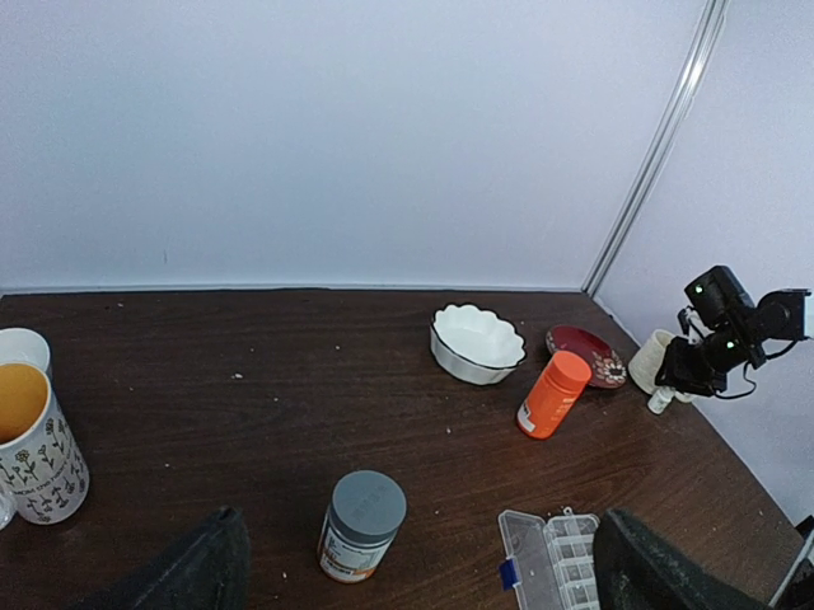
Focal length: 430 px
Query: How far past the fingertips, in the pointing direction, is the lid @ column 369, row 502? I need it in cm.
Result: approx. 13.2 cm
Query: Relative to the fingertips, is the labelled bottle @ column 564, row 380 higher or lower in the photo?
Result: higher
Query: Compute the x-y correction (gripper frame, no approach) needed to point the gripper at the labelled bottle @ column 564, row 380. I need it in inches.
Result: right 6.3 in and down 6.6 in
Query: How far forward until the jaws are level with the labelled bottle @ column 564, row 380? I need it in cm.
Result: approx. 33.0 cm
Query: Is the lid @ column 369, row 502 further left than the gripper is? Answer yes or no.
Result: yes
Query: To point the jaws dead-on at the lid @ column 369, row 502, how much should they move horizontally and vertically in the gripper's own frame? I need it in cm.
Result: left 3.6 cm and down 13.8 cm
